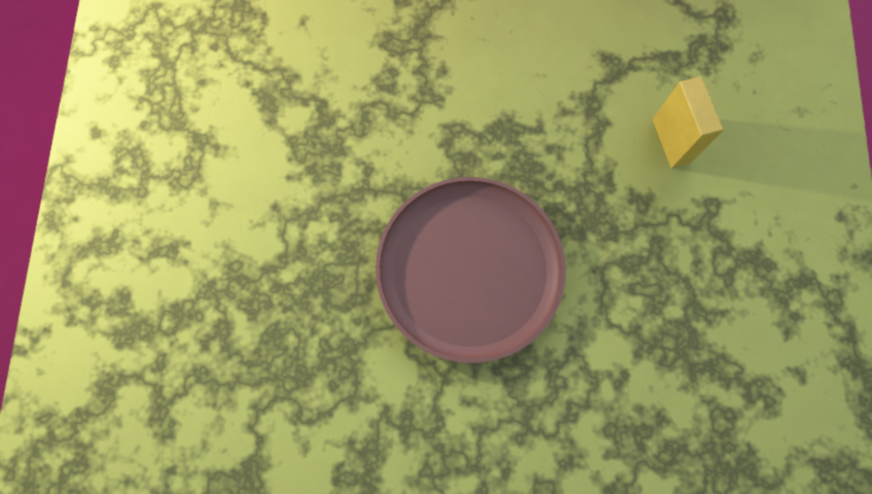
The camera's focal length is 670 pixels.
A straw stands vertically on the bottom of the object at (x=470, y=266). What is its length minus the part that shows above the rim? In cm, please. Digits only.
1.2
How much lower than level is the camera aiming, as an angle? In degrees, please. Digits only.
76
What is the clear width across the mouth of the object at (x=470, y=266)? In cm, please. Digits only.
15.5
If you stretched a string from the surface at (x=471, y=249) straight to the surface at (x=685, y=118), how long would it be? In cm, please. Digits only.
20.9
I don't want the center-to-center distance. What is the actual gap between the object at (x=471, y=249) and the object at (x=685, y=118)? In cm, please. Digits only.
12.6
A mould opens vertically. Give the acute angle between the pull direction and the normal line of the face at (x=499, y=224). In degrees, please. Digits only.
0
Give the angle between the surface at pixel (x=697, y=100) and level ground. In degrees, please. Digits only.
0
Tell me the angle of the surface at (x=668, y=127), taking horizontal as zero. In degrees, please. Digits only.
90
